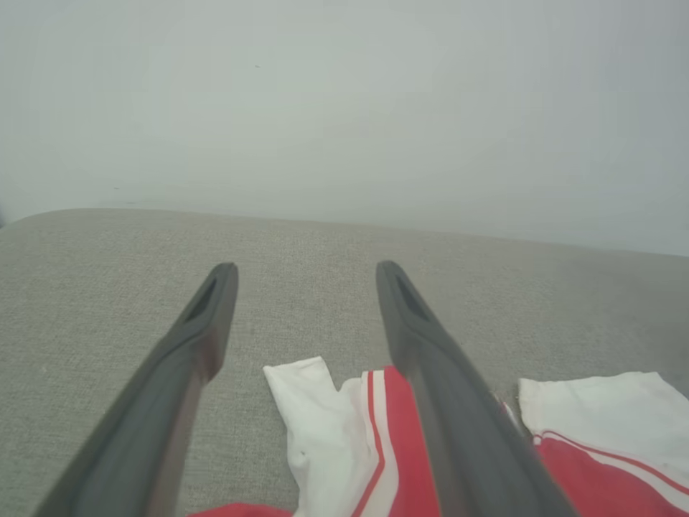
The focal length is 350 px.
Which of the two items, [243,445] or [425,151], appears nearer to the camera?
[243,445]

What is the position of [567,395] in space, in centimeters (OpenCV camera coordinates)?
(16.9, 10.4, 27.6)

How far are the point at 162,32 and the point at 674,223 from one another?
100.5 centimetres

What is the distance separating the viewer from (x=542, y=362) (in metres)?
0.30

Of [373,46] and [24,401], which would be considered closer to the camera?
[24,401]

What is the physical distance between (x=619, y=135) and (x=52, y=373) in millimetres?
838

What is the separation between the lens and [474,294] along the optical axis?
36.5cm

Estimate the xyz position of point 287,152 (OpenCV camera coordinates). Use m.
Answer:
(-0.101, -0.186, 0.606)

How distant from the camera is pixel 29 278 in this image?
30.8 cm

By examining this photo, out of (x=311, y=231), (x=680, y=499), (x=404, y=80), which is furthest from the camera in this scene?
(x=404, y=80)

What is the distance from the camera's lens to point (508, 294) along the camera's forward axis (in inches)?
14.70

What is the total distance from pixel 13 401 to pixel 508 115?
70.2 cm

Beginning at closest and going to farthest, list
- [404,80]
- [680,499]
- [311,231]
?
[680,499] < [311,231] < [404,80]

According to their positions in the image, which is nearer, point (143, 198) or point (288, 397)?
point (288, 397)

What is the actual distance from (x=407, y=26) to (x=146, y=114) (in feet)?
1.45

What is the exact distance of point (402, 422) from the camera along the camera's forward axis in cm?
22.4

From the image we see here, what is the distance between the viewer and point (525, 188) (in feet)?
2.18

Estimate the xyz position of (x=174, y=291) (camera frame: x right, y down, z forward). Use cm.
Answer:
(-15.7, 3.0, 31.2)

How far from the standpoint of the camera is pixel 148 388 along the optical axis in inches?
2.47

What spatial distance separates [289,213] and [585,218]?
58.0cm

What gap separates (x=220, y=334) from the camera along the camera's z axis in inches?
3.27

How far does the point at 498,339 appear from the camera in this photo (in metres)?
0.31

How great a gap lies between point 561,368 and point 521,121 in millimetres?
453
